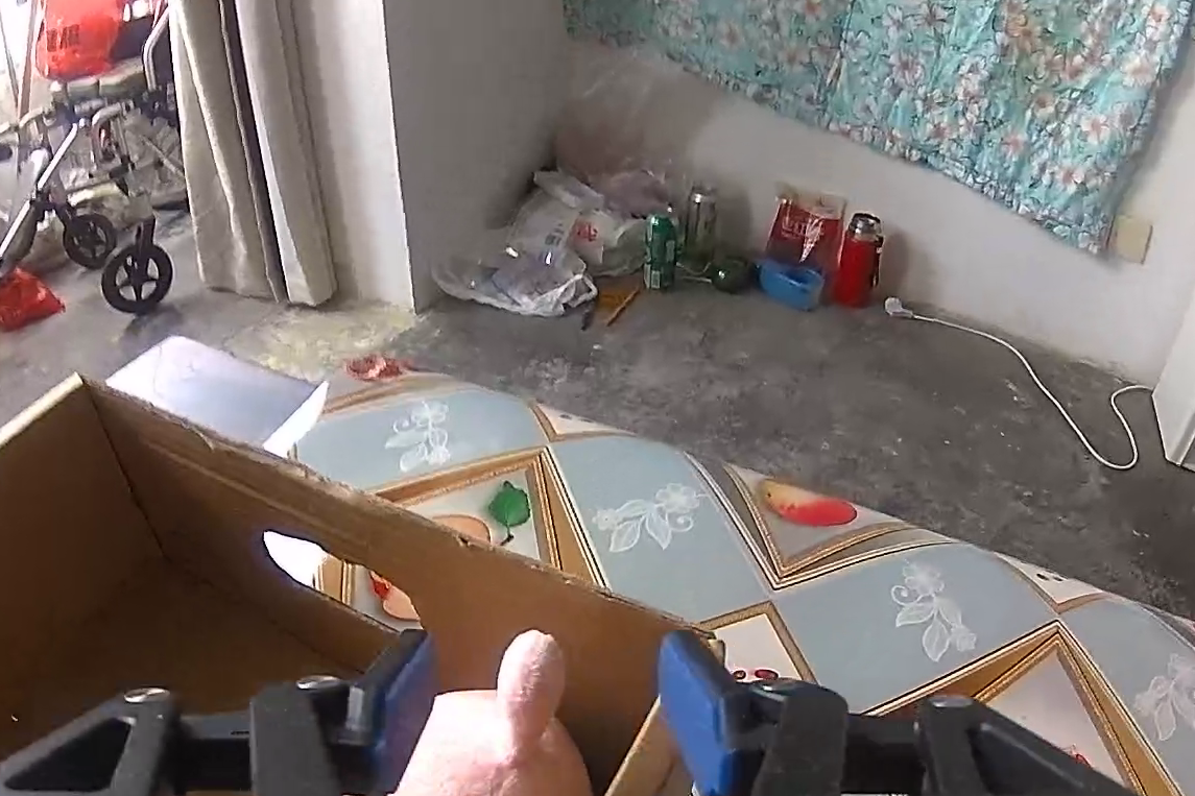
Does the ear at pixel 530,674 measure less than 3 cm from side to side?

Yes

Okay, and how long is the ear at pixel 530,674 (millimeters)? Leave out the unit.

27

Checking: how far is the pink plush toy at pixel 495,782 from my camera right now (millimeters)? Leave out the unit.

191

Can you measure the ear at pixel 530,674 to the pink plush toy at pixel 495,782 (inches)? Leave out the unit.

1.2

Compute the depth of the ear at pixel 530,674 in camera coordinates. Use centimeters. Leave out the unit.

19.3

